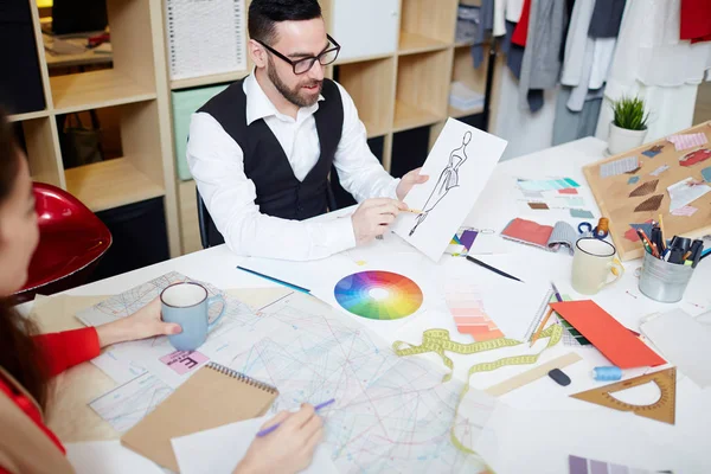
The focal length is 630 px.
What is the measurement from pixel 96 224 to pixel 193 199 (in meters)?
0.70

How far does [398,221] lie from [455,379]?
550 millimetres

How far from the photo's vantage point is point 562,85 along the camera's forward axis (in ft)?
10.0

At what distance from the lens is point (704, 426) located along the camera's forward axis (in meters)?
1.05

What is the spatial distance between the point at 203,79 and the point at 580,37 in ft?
5.50

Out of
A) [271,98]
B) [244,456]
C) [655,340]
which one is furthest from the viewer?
[271,98]

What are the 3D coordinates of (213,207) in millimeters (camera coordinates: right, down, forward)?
(-360, -74, 1607)

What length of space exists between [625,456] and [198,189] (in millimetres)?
1211

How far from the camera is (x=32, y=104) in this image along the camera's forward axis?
2133 mm

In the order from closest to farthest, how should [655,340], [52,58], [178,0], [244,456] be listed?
[244,456] < [655,340] < [178,0] < [52,58]

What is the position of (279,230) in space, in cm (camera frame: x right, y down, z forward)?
(-18, -2, 151)

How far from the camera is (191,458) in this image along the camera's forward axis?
936mm

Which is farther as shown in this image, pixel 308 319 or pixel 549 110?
pixel 549 110

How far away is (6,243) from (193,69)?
182 centimetres

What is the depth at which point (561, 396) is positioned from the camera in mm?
1106

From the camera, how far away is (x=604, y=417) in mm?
1063

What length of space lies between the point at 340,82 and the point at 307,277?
7.18 feet

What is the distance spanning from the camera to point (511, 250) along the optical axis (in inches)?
62.4

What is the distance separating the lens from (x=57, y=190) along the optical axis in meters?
1.97

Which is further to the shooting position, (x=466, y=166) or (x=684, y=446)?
(x=466, y=166)

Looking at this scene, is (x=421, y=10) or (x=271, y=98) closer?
(x=271, y=98)

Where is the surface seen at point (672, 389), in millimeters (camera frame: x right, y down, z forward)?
(569, 273, 1133)

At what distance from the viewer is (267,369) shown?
3.71 feet
